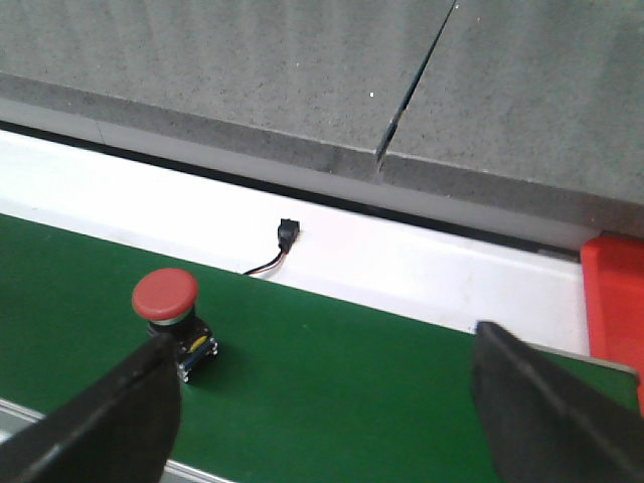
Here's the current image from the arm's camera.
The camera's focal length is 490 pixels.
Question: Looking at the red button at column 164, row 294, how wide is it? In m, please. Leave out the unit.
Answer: 0.034

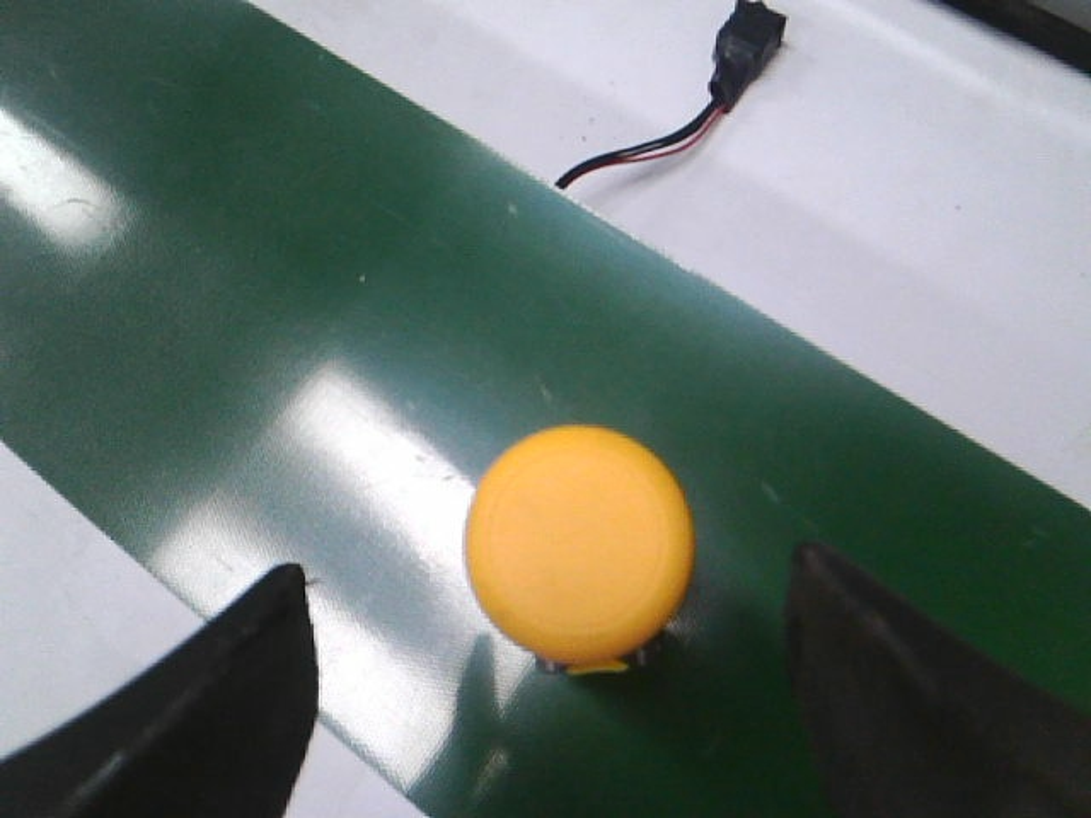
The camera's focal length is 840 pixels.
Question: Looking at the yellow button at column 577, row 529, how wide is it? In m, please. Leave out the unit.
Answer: 0.035

